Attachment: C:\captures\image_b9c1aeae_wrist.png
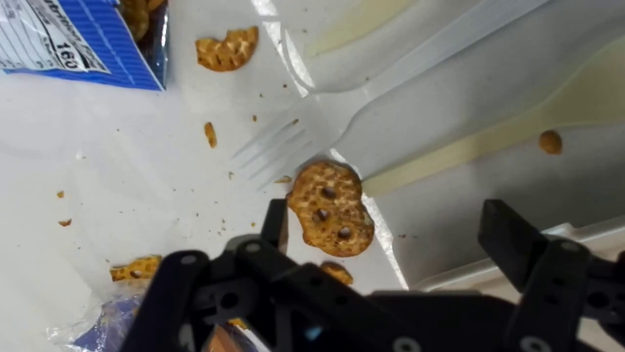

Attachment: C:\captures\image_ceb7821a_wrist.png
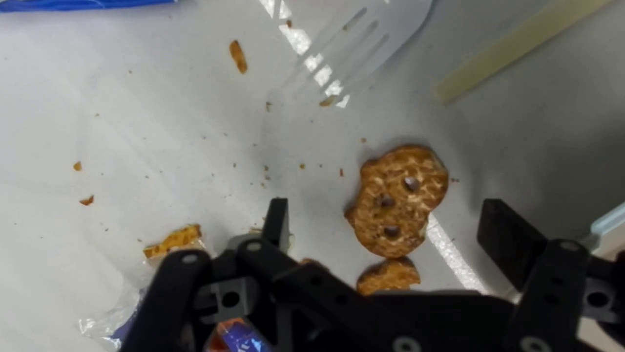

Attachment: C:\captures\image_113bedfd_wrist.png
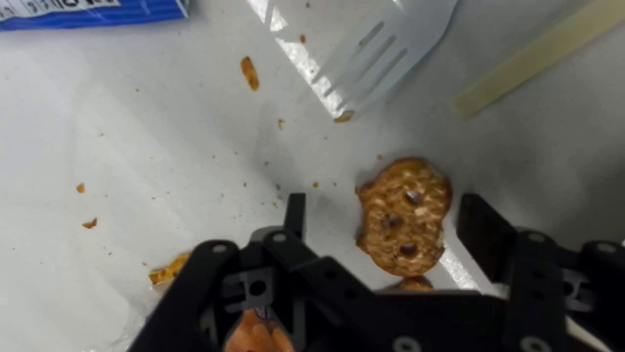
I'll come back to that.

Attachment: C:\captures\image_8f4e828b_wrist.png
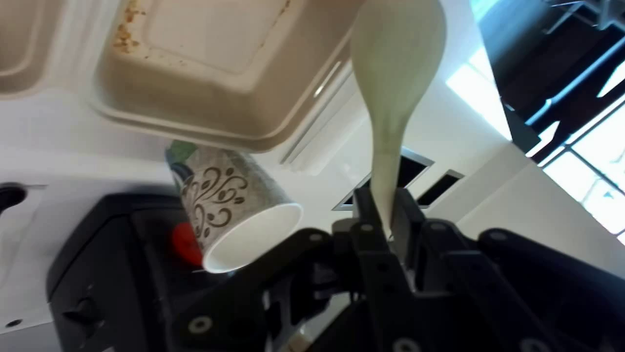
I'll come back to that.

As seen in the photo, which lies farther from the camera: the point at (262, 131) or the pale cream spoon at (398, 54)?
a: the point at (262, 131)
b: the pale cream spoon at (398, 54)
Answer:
a
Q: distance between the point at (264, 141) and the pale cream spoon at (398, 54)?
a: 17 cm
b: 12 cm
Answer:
a
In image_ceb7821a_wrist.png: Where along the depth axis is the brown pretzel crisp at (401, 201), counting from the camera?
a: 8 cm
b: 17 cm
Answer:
b
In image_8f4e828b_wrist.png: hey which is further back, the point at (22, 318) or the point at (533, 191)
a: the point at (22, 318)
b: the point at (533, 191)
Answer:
b
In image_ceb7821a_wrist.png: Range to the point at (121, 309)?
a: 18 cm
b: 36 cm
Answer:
a
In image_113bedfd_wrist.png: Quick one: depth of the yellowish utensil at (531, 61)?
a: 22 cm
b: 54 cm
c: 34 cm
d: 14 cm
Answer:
d
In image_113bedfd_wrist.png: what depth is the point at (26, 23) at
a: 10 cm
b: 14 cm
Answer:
b
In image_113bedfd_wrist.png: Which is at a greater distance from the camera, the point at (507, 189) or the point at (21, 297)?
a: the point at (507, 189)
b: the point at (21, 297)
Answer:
b
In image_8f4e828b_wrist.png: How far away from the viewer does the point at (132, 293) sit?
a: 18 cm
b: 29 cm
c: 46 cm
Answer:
b
